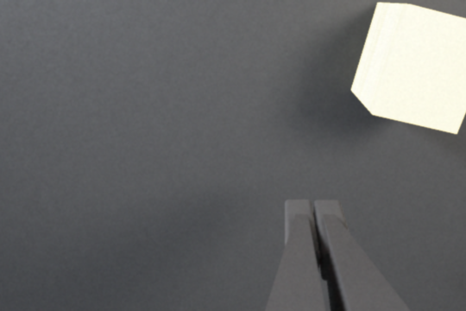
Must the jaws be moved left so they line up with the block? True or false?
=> false
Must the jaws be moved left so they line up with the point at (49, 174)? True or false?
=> true
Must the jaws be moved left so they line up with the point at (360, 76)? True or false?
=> false
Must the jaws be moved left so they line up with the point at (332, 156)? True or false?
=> false
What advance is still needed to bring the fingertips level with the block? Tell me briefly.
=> 0.010 metres from the fingertips.
